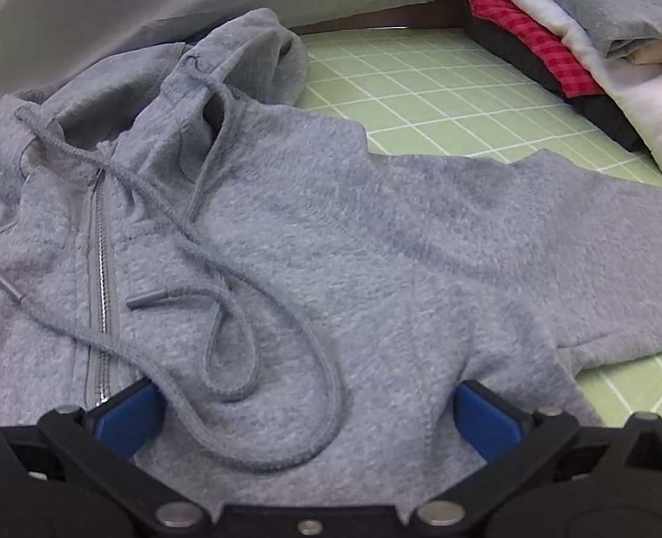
Prompt: How far away from the viewer does the spot at pixel (x=220, y=386) sit?
Response: About 14.1 cm.

Prompt: Depth to the spot at pixel (x=425, y=300), please.
Response: About 16.7 cm.

Prompt: Distance from the spot at pixel (x=592, y=150) to the spot at pixel (x=633, y=450)?
Response: About 30.9 cm.

